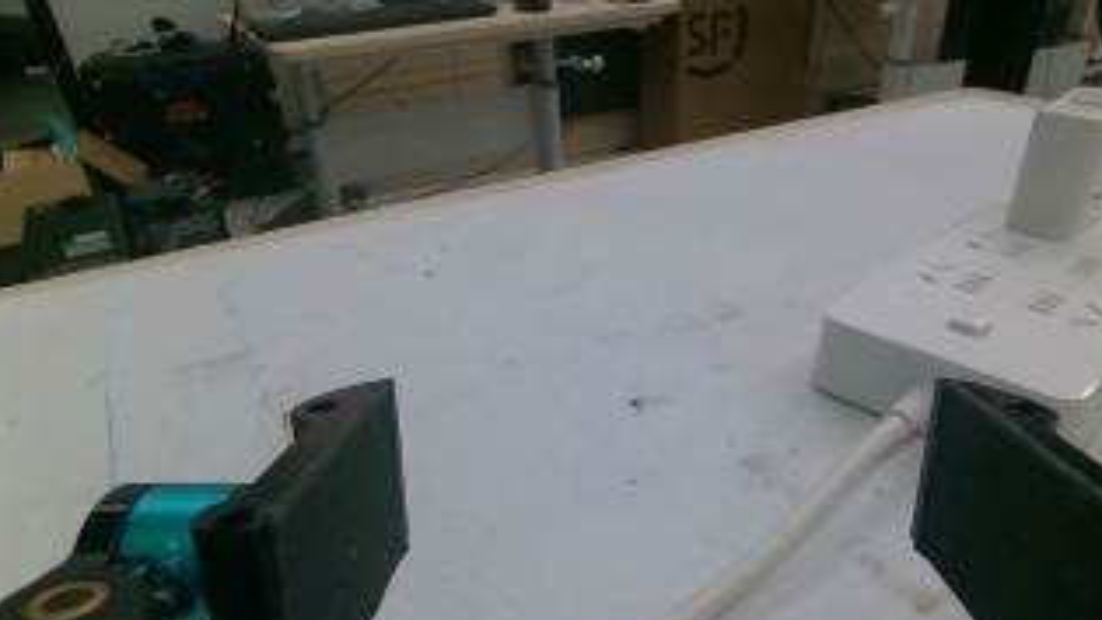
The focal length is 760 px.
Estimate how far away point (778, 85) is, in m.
2.61
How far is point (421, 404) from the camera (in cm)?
28.1
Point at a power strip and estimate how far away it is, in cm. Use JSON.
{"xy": [1033, 317], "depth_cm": 25.6}
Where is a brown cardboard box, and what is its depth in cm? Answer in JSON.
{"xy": [725, 57], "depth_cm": 248.1}
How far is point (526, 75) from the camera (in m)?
1.92
